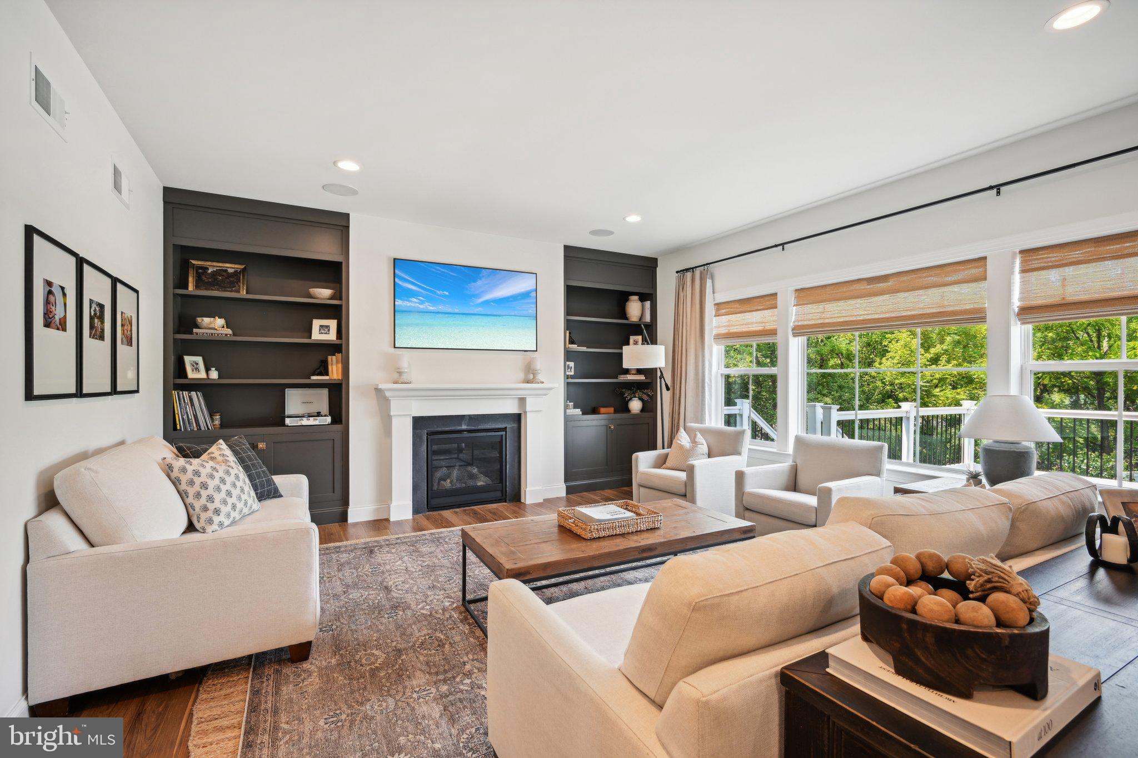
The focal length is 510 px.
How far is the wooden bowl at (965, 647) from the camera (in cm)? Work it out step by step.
Endpoints: (860, 624), (1047, 664)
Physical size ≈ 32.5 cm
Size in the image = √((1047 - 860)² + (664 - 624)²) = 191 px
Distance = focal length · physical size / size in the image = 510 · 32.5 / 191 = 86.8 cm
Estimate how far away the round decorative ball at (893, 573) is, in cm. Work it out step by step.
Endpoints: (876, 568), (907, 581)
Physical size ≈ 6.1 cm
Size in the image = √((907 - 876)² + (581 - 568)²) = 34 px
Distance = focal length · physical size / size in the image = 510 · 6.1 / 34 = 91.5 cm
